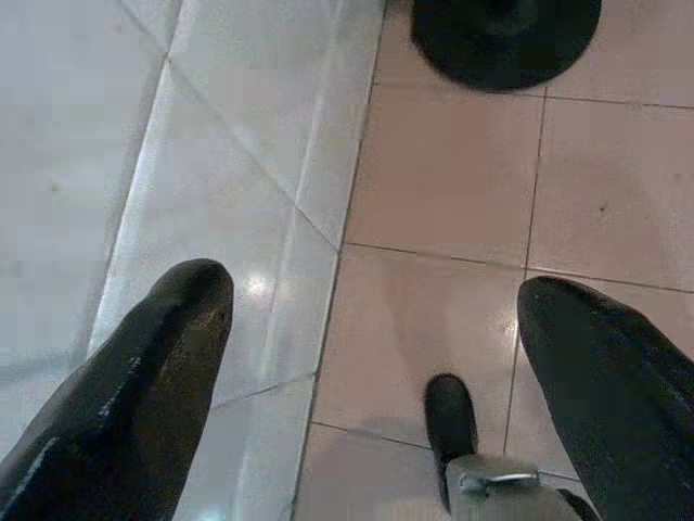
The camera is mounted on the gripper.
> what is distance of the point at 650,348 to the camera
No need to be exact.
3 in
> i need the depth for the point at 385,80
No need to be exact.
29 in
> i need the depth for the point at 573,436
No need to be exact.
3 in
